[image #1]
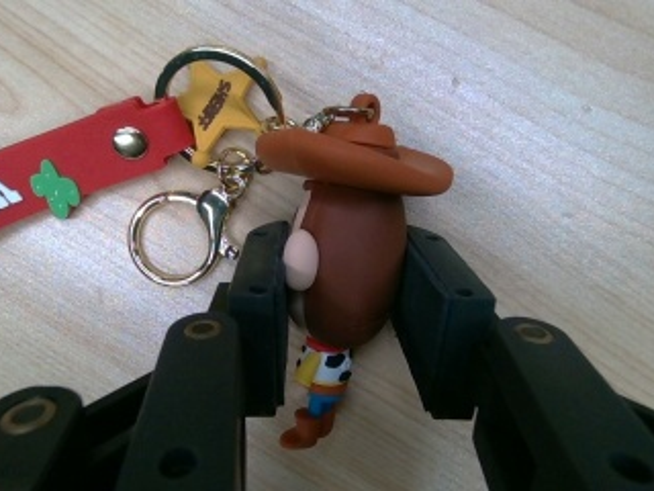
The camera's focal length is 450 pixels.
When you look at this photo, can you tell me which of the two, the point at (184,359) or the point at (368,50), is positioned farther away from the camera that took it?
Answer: point at (368,50)
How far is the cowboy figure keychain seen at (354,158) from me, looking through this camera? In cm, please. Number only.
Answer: 7.4
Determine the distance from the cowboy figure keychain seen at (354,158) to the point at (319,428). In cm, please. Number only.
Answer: 6.2
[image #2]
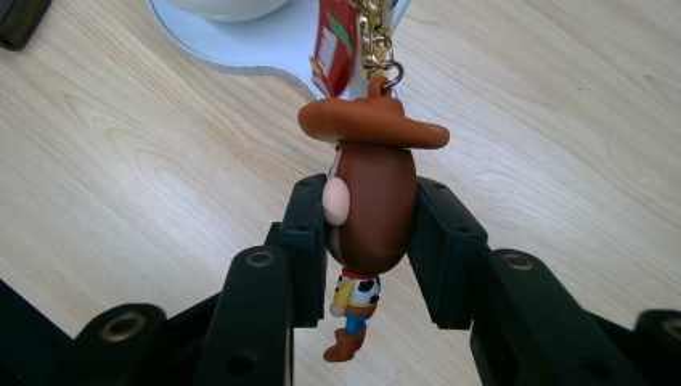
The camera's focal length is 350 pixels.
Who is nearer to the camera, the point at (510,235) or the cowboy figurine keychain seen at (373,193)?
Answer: cowboy figurine keychain seen at (373,193)
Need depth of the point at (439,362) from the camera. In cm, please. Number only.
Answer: 25.5
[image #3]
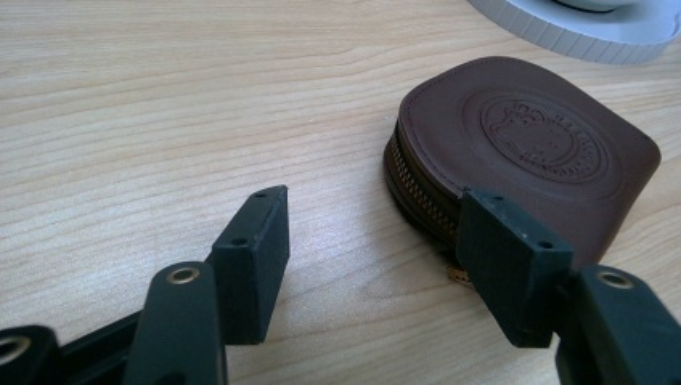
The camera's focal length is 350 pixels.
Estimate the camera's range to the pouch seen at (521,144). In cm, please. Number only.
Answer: 12.7
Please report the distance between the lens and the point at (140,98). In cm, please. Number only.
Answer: 15.1
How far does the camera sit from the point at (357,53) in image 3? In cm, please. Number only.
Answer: 19.5
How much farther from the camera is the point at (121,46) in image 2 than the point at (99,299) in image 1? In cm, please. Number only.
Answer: 17.0
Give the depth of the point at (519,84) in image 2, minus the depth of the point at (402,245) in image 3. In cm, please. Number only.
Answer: 14.0
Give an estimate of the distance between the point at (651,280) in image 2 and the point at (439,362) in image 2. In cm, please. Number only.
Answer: 16.9
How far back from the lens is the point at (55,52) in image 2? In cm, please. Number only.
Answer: 28.0
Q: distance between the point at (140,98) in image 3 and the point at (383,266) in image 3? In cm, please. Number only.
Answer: 12.6
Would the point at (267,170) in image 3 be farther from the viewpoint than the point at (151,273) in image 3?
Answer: yes
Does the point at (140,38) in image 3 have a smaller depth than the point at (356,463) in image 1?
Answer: no
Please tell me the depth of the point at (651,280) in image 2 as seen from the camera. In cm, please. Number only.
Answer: 25.7
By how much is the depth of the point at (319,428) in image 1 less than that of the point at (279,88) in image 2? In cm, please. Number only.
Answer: 17.4
